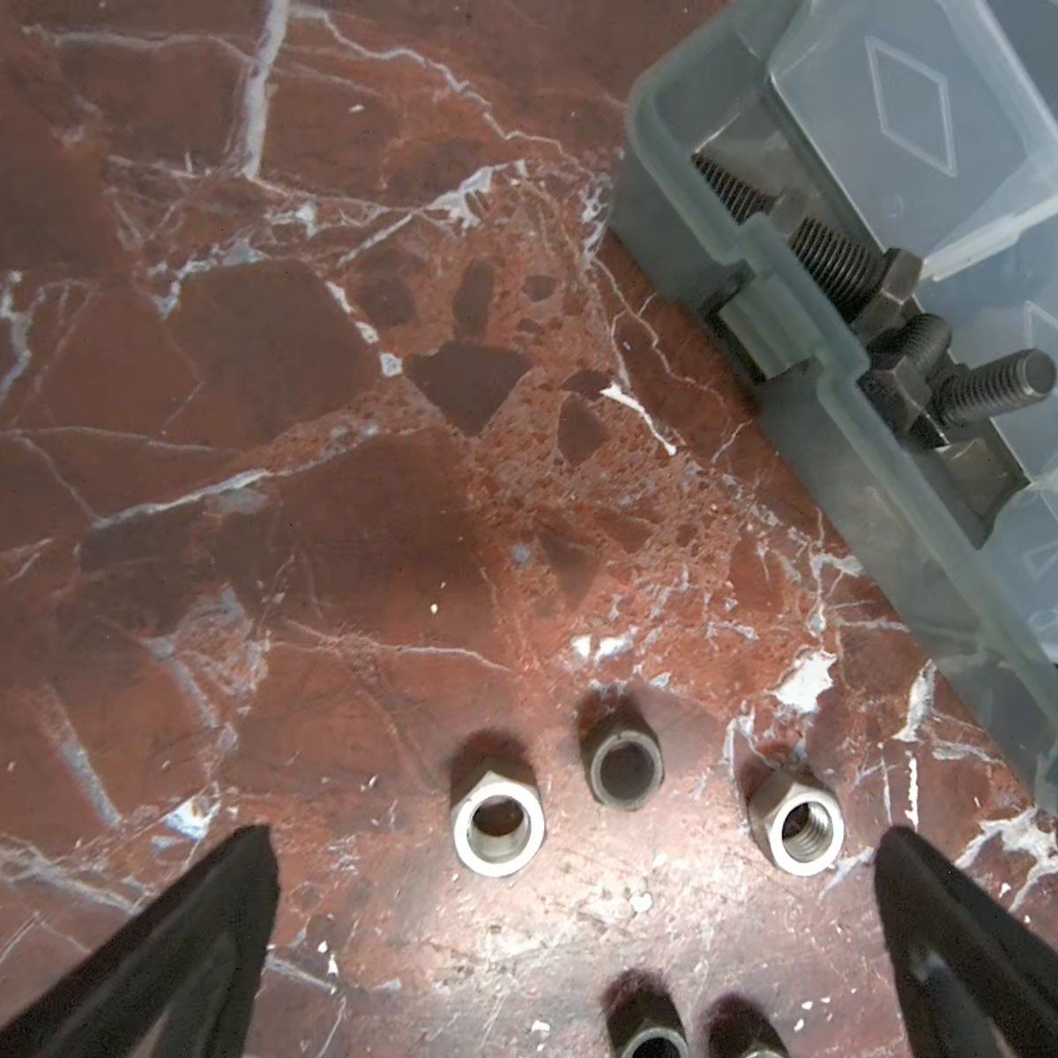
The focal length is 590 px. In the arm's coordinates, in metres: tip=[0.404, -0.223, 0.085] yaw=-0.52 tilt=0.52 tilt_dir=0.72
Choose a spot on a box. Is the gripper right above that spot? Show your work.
Box: at (820, 439)
Spot straight below the gripper: (528, 728)
Gap right in the picture ≈ 0.069 m
Gap up in the picture ≈ 0.072 m
Picture right, in the arm's axes = (cos(yaw), sin(yaw)) = (cos(-0.52), sin(-0.52)) = (0.868, -0.497)
Picture up, in the arm's axes = (-sin(yaw), cos(yaw)) = (0.497, 0.868)
Move = gap right · picture right + gap up · picture up = 0.069 · (0.868, -0.497) + 0.072 · (0.497, 0.868) = (0.096, 0.028) m
Goal = tip + move = (0.404, -0.223) + (0.096, 0.028) = (0.500, -0.195) m
Distance to move = √(0.096² + 0.028²) = 0.100 m
Lined up (within 0.02 m)? 0.100 ≥ 0.02, so no
